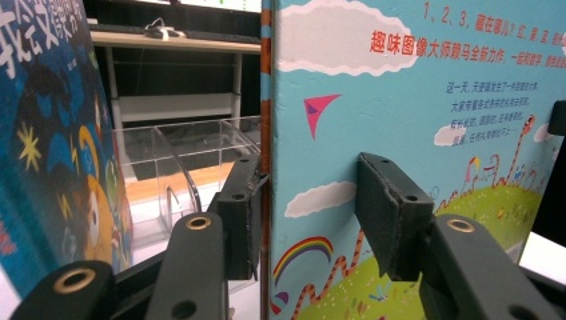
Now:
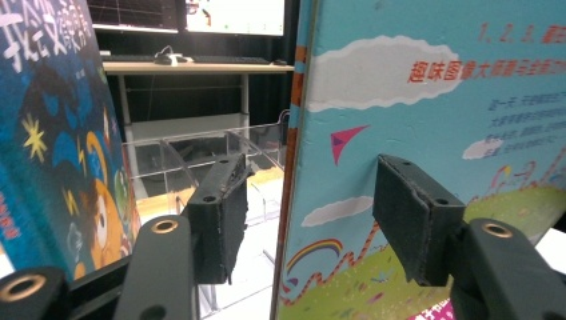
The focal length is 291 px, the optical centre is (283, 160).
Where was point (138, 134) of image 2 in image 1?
[125, 109]
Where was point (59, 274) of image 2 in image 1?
on the gripper
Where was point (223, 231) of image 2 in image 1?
on the gripper
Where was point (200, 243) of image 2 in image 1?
on the gripper
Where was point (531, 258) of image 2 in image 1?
on the gripper
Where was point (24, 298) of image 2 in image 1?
on the gripper
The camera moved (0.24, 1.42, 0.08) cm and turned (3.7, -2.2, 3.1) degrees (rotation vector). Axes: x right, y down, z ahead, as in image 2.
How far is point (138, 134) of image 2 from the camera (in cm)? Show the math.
In image 1: (125, 109)
Lens distortion: small
With the camera's turn undone = (125, 109) rotated by (-3.7, 2.2, -3.1) degrees = (138, 137)
Parallax in y = 137 − 134 = 3 px, too small to triangulate
Estimated depth ≈ 172.0 cm
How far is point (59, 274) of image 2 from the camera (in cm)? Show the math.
In image 1: it moves with the camera, so can't triangulate
Estimated depth ≈ 5.6 cm
